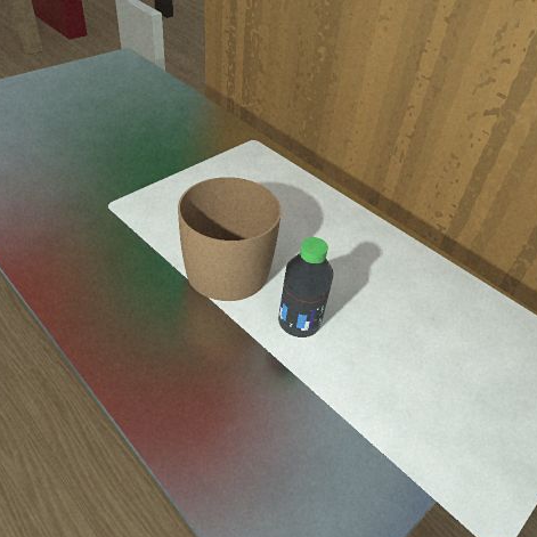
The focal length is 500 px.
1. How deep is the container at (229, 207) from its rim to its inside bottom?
4 inches.
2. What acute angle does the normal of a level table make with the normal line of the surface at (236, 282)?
86°.
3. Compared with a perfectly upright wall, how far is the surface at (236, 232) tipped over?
6°.
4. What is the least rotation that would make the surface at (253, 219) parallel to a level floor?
87°.
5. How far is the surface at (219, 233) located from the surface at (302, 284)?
8 inches.
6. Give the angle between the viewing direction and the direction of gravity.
45°.
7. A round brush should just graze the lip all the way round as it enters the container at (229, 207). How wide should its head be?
5 inches.
